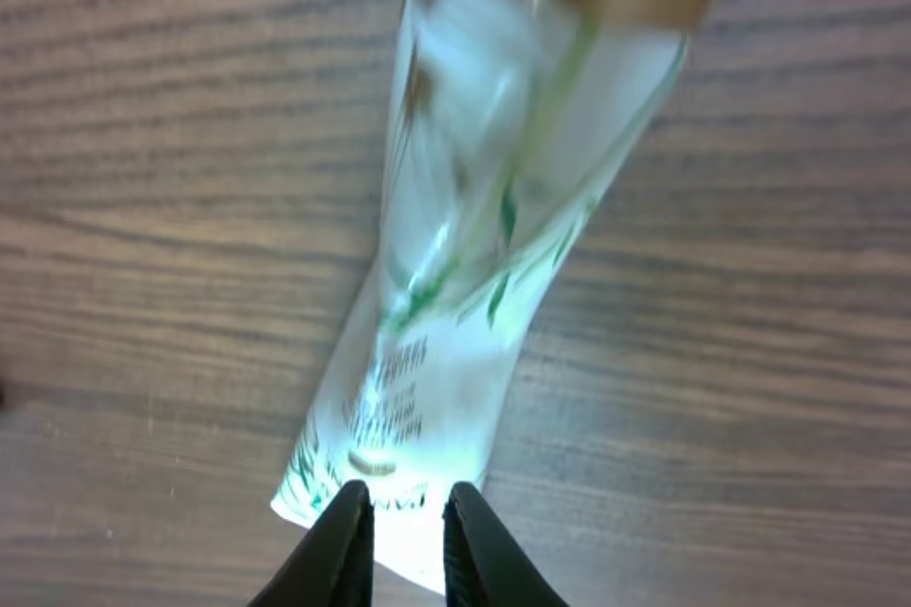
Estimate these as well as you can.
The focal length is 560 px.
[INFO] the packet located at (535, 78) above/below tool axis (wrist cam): Up 3 inches
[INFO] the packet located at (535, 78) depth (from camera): 5 inches
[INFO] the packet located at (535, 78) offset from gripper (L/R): Right 1 inch
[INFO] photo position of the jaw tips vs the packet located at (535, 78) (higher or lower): Lower
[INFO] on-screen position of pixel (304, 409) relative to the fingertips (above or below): Above
